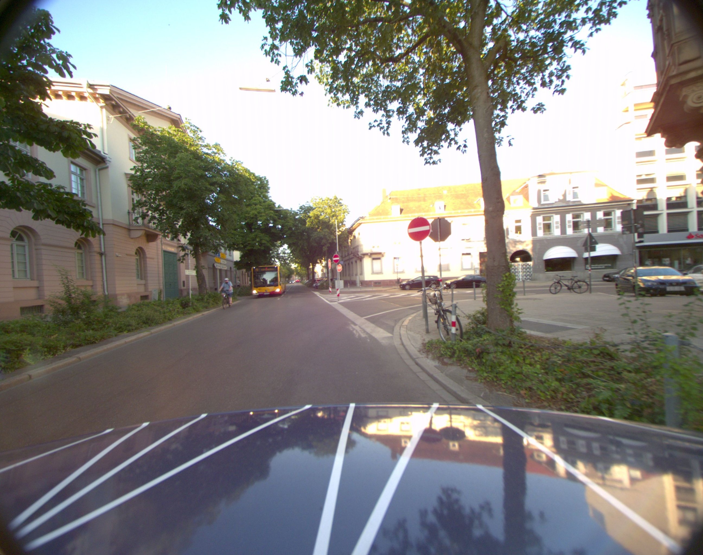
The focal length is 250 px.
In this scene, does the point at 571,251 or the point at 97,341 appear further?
the point at 571,251

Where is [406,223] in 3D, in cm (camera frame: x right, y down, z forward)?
(665, -699, 3054)

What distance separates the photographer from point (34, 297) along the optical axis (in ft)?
37.6

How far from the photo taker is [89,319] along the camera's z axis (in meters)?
8.43

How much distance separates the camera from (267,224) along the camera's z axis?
101ft

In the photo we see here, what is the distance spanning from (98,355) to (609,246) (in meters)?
39.4

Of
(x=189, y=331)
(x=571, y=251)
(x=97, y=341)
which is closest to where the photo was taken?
(x=97, y=341)

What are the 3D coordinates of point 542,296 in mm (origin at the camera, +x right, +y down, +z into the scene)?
(10910, 910, 14231)

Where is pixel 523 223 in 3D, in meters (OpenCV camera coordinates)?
(19.74, -6.54, 28.55)

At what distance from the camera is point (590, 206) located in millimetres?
26894

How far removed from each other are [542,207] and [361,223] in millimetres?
20454

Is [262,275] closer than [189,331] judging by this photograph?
No

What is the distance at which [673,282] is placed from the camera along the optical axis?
32.8ft

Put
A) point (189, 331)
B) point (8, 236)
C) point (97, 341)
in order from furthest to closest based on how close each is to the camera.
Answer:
1. point (8, 236)
2. point (189, 331)
3. point (97, 341)

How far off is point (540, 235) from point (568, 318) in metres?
27.1

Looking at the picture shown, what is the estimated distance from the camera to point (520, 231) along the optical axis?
3268 centimetres

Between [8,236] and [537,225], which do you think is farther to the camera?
[537,225]

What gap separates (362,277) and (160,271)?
2145 centimetres

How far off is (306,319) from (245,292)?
67.1ft

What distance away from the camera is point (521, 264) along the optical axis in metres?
28.8

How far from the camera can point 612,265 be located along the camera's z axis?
27286 mm

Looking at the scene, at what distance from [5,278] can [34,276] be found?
154 centimetres

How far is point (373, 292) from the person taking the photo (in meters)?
24.2
